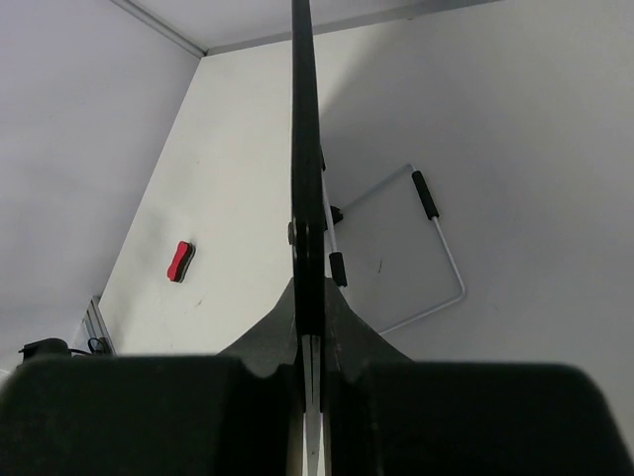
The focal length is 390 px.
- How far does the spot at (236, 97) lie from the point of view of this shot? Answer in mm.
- 759 millimeters.
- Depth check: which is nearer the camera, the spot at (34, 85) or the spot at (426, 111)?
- The spot at (426, 111) sits closer.
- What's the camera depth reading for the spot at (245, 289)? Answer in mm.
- Looks like 545 millimeters.
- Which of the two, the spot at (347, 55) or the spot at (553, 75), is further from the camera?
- I think the spot at (347, 55).
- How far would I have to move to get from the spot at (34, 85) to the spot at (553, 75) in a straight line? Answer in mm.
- That's roughly 1003 millimeters.
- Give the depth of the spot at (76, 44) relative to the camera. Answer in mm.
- The depth is 870 millimeters.
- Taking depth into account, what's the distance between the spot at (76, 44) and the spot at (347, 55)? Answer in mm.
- Best guess: 707 millimeters.
